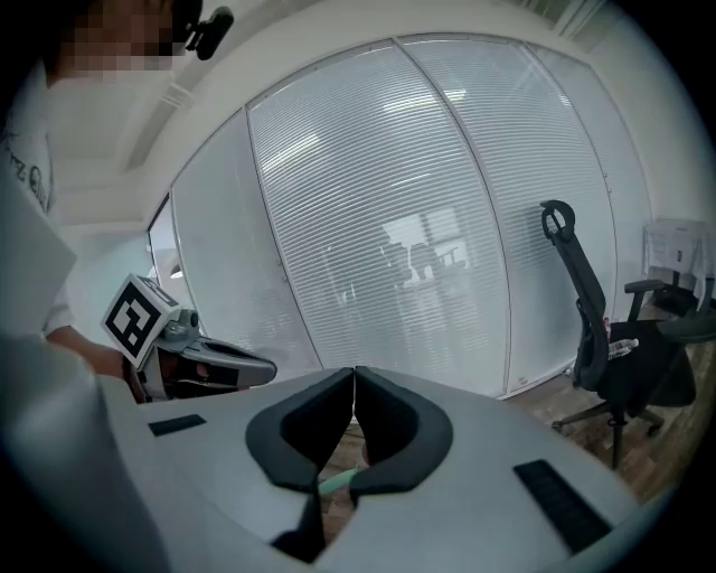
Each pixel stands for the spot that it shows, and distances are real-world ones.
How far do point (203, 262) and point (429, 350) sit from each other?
1.644m

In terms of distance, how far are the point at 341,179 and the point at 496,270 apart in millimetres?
846

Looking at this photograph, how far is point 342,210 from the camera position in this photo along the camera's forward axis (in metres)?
0.762

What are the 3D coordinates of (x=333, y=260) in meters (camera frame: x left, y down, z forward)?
(0.114, -0.112, 0.817)

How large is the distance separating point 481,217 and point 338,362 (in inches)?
41.41

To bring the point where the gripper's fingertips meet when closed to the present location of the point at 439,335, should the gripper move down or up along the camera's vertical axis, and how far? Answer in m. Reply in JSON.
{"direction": "down", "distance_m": 0.208}

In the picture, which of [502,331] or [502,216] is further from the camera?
[502,331]

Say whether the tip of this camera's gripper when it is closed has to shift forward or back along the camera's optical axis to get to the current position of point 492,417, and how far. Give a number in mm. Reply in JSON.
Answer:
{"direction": "back", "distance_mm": 63}

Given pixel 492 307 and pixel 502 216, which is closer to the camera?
pixel 502 216

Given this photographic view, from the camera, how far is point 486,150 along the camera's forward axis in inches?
21.75

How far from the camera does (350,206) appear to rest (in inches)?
29.55

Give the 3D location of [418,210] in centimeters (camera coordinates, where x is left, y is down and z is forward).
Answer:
(-27.4, -32.0, 69.2)

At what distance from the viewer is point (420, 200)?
2.234ft

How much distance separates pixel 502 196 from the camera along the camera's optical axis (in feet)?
1.915

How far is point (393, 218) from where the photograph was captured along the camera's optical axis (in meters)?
0.723

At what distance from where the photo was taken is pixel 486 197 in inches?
23.91

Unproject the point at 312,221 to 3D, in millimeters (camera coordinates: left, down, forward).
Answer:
(222, -310, 802)

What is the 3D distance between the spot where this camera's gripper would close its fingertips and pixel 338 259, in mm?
731

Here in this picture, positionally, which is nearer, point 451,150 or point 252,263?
point 451,150

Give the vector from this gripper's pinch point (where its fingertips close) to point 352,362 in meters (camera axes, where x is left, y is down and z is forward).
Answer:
(0.017, 0.396, 0.803)

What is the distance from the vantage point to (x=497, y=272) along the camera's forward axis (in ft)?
2.165

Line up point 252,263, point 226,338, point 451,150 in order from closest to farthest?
point 451,150 → point 252,263 → point 226,338

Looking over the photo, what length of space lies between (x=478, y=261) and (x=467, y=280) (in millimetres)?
102

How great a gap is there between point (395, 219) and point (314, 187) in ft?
1.411

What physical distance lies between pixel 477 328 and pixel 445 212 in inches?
22.99

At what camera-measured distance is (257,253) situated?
0.897m

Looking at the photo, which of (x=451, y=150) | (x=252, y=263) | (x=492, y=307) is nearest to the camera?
(x=451, y=150)
